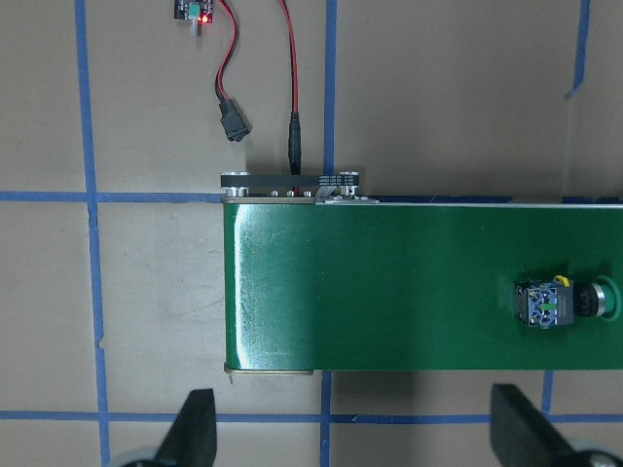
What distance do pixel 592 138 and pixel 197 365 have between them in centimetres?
46.8

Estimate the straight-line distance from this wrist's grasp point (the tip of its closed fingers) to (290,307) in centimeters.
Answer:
24.0

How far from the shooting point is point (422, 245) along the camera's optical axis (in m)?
0.392

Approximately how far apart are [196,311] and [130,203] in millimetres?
129

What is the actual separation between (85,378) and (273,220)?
0.933ft

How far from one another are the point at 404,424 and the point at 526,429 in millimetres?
407

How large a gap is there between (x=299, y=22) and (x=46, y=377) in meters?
0.451

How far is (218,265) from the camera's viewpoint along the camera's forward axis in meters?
0.466

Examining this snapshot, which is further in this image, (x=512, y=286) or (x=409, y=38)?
(x=409, y=38)

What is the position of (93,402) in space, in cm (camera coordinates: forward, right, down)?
(48.7, -23.8, 18.1)

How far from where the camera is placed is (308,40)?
0.434 metres

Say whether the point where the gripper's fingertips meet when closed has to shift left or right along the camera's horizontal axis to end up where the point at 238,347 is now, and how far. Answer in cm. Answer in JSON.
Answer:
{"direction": "left", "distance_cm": 8.0}

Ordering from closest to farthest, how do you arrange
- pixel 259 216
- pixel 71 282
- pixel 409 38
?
pixel 259 216 < pixel 409 38 < pixel 71 282

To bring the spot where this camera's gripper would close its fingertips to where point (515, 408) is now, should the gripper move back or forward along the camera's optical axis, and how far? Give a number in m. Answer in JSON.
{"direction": "back", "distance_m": 0.033}

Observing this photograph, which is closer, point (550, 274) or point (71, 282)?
point (550, 274)

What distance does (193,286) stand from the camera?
469mm

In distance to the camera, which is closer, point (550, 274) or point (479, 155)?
point (550, 274)

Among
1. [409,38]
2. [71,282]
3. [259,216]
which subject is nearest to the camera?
[259,216]

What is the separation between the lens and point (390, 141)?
0.448 m

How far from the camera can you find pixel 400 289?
1.303ft

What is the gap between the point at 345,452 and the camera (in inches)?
19.57

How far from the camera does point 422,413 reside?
0.492 meters

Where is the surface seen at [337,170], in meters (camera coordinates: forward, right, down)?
(0.452, 0.023, -0.065)

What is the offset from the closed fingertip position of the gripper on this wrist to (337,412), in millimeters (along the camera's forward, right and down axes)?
(330, 13, 135)

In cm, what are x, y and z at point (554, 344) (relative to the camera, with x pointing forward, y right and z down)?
(40.5, 21.6, 9.9)

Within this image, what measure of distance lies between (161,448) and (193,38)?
40.8cm

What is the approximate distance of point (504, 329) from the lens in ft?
1.321
